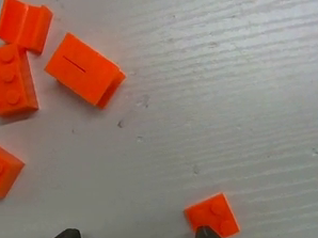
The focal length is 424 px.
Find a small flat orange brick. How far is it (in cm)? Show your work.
Location: (212, 214)
Edges: (191, 229), (231, 211)
Apparent size = √((231 − 191)² + (229 − 211)²) = 44 px
Physical size ≈ 1.7 cm
Depth = focal length × physical size ÷ apparent size = 424 × 1.7 ÷ 44 = 16.4 cm
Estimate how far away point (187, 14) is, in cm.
15.7
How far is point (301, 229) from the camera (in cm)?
16.0
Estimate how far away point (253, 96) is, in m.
0.158
